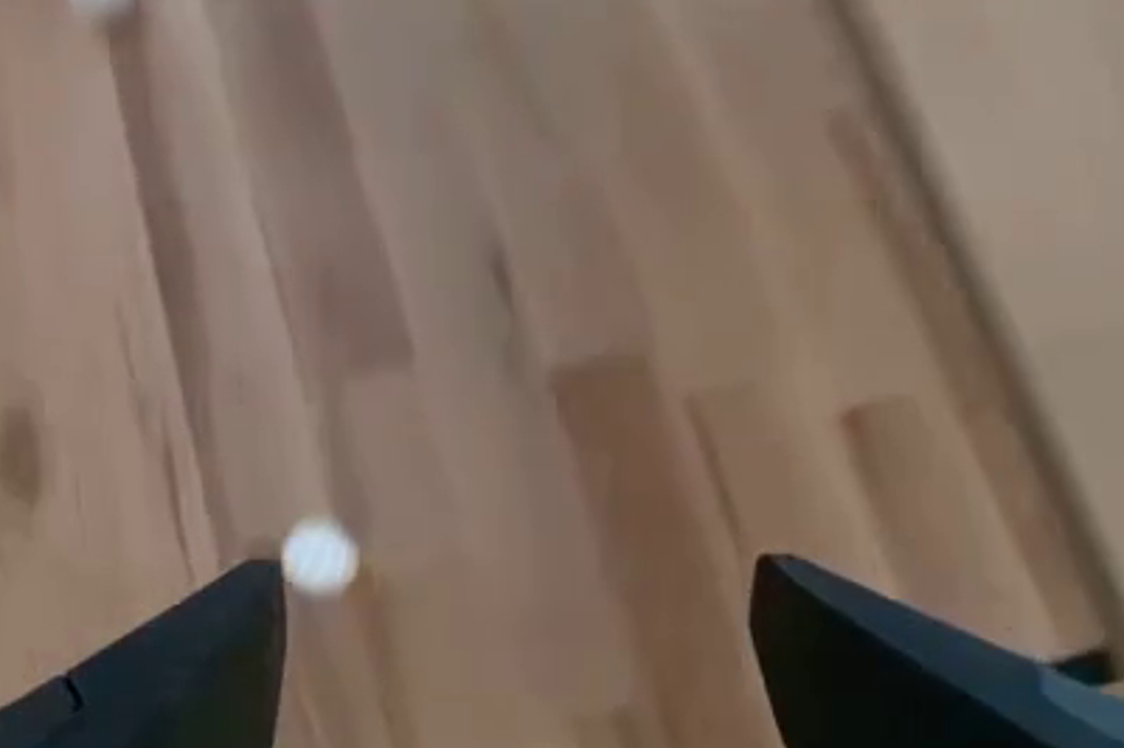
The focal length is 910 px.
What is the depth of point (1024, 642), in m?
0.30
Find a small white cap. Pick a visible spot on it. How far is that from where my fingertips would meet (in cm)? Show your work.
Where the fingertips would meet: pixel (533, 590), depth ≈ 10.9 cm
Small white cap: pixel (321, 558), depth ≈ 32.2 cm
Ahead = object depth − fingertip depth = 32.2 − 10.9 = 21.3 cm
Right of the fingertips ≈ -5.4 cm
Down from the fingertips ≈ 2.5 cm
Straight-line distance = √(ahead² + right² + down²) = √(21.3² + (-5.4)² + 2.5²) = 22.1 cm
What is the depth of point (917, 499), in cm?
31.5
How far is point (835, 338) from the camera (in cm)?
33.0
